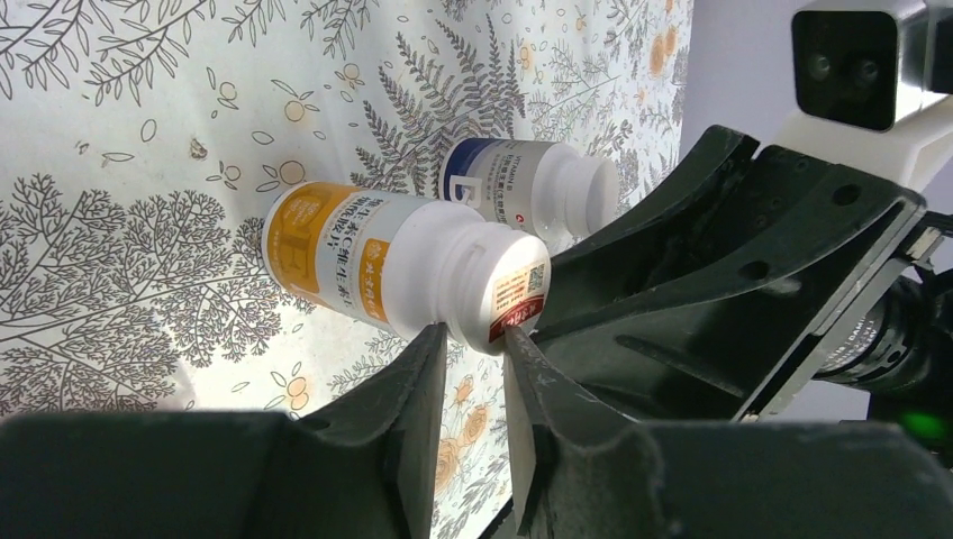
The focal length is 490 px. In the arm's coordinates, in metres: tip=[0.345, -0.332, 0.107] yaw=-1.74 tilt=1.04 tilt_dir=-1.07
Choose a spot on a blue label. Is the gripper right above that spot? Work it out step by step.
Blue label: pixel (468, 151)
Going straight down, the gripper lands at: (471, 335)
Gap right in the image ≈ 0.103 m
Gap up in the image ≈ 0.049 m
Image right, in the arm's axes = (cos(yaw), sin(yaw)) = (cos(-1.74), sin(-1.74)) = (-0.168, -0.986)
Image up, in the arm's axes = (-sin(yaw), cos(yaw)) = (0.986, -0.168)
Move = gap right * image right + gap up * image up = 0.103 * (-0.168, -0.986) + 0.049 * (0.986, -0.168) = (0.031, -0.110) m
New position = tip + move = (0.345, -0.332) + (0.031, -0.110) = (0.376, -0.442) m
Length of the move = sqrt(0.031^2 + (-0.110)^2) = 0.114 m
Lined up (within 0.02 m)? 0.114 >= 0.02, so no
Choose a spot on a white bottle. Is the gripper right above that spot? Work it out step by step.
White bottle: pixel (541, 188)
Going straight down, the gripper lands at: (471, 335)
Gap right in the image ≈ 0.096 m
Gap up in the image ≈ 0.034 m
Image right, in the arm's axes = (cos(yaw), sin(yaw)) = (cos(-1.74), sin(-1.74)) = (-0.168, -0.986)
Image up, in the arm's axes = (-sin(yaw), cos(yaw)) = (0.986, -0.168)
Move = gap right * image right + gap up * image up = 0.096 * (-0.168, -0.986) + 0.034 * (0.986, -0.168) = (0.017, -0.100) m
New position = tip + move = (0.345, -0.332) + (0.017, -0.100) = (0.362, -0.432) m
Length of the move = sqrt(0.017^2 + (-0.100)^2) = 0.101 m
Lined up (within 0.02 m)? 0.101 >= 0.02, so no
